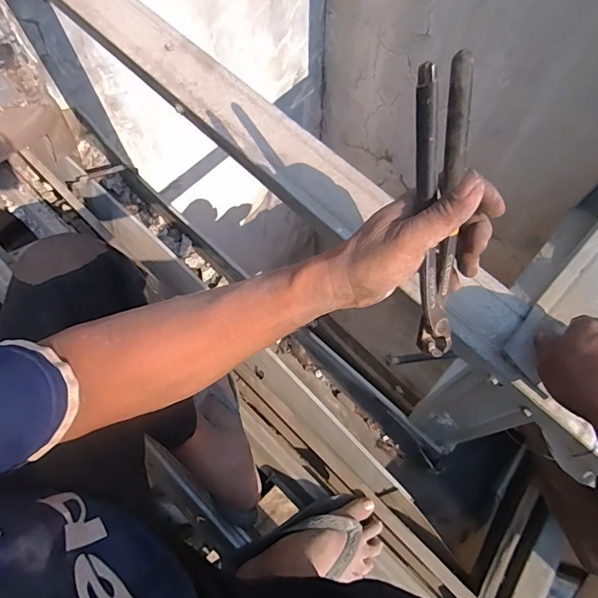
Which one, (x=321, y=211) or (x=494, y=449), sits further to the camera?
(x=494, y=449)

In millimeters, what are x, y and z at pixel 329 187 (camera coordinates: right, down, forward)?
(34, -128, 503)

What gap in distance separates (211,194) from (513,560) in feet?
5.03

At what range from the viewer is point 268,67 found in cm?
160.1

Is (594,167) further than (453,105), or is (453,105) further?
(594,167)

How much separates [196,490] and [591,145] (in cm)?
140.2

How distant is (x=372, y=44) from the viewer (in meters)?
1.58

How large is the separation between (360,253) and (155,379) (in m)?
0.19

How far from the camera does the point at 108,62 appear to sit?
110.5cm

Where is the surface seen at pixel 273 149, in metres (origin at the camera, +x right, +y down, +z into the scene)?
(-0.031, -0.177, 0.521)

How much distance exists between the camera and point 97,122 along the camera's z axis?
116.5 centimetres

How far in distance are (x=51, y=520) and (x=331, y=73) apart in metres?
1.88

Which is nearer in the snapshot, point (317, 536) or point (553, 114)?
point (317, 536)

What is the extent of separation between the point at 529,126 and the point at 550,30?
0.966ft

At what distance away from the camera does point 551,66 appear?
120.4 centimetres

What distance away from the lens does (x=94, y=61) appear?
1073mm

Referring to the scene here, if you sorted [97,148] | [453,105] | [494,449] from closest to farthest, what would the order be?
1. [453,105]
2. [494,449]
3. [97,148]

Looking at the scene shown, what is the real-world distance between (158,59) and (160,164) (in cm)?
96.8

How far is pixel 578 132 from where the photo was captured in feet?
4.23

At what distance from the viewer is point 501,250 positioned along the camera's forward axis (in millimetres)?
1721

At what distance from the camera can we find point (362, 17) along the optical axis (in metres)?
1.53

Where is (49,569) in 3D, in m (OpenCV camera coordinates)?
(-0.145, 0.157, 0.256)

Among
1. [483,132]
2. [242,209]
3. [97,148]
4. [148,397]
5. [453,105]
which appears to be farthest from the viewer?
[242,209]
